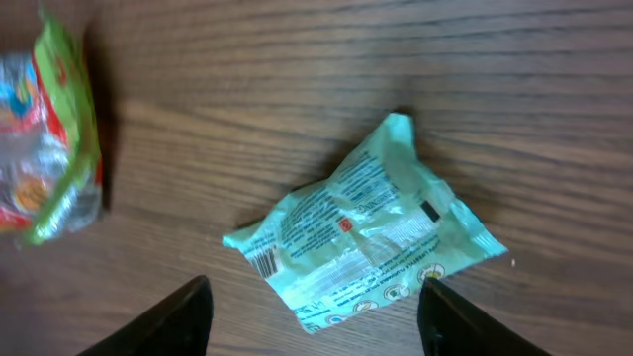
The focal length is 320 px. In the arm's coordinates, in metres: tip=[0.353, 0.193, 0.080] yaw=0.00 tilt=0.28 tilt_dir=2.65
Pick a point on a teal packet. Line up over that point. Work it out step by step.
Teal packet: pixel (374, 230)
Spot straight below the gripper: (343, 218)
Gap right in the image ≈ 0.014 m
Gap up in the image ≈ -0.004 m
Image right, in the arm's axes = (cos(yaw), sin(yaw)) = (cos(0.00), sin(0.00)) = (1.000, 0.000)
Image up, in the arm's axes = (-sin(yaw), cos(yaw)) = (0.000, 1.000)
Move = gap right × image right + gap up × image up = 0.014 × (1.000, 0.000) + (-0.004) × (0.000, 1.000) = (0.014, -0.004) m
Goal = tip + move = (0.353, 0.193) + (0.014, -0.004) = (0.367, 0.189) m
Distance to move = √(0.014² + (-0.004)²) = 0.015 m
Lined up to begin with (within 0.02 m)? 0.015 < 0.02, so yes
